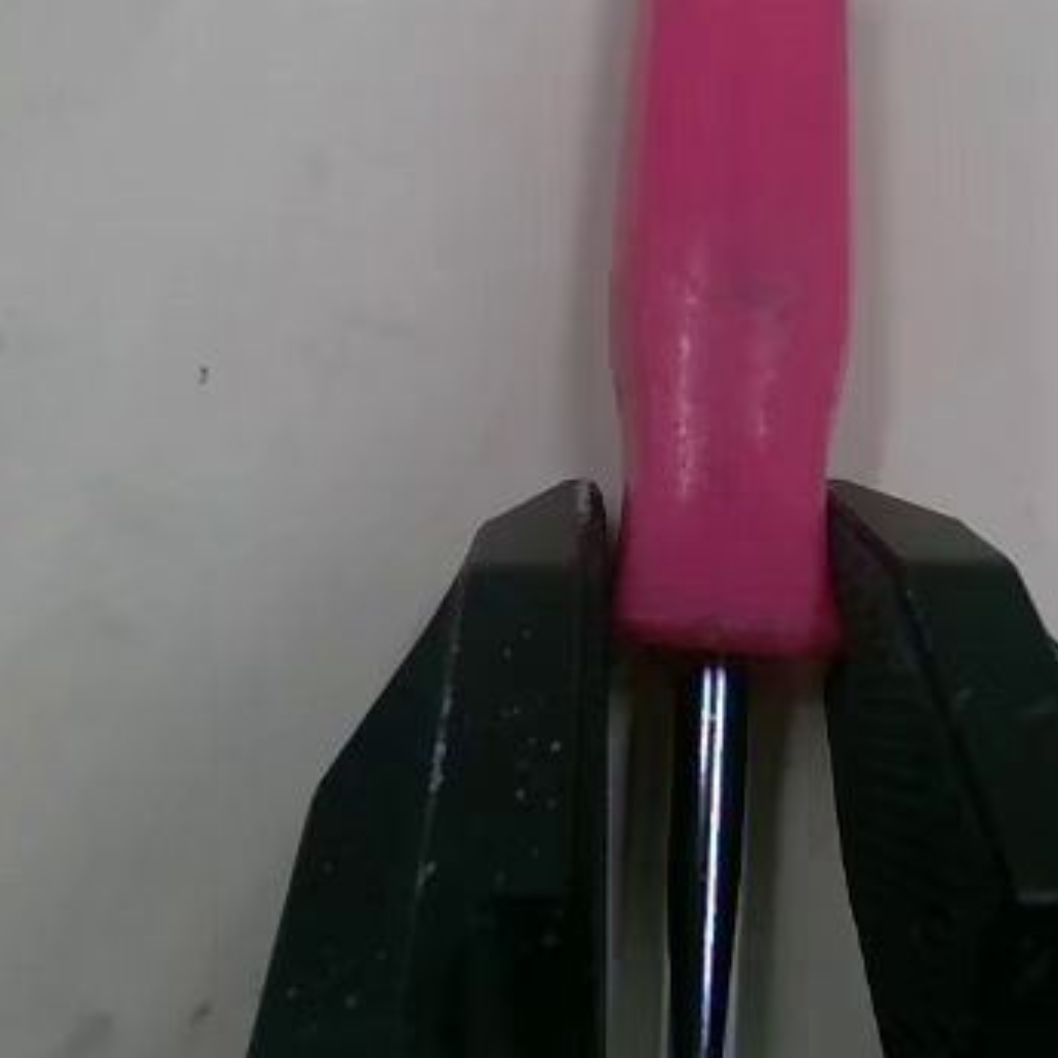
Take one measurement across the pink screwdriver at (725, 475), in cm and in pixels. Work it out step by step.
Real span: about 1.5 cm
Endpoints: (628, 475), (825, 475)
Span in the image = 825 - 628 = 197 px
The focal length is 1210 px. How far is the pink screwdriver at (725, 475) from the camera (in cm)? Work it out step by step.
Distance from the camera = focal length * real span / span in the image = 1210 * 1.5 / 197 = 9.2 cm
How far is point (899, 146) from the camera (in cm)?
11.8
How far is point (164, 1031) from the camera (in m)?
0.083
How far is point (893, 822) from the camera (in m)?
0.073
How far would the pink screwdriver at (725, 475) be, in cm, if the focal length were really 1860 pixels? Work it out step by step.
Distance from the camera = focal length * real span / span in the image = 1860 * 1.5 / 197 = 14.2 cm
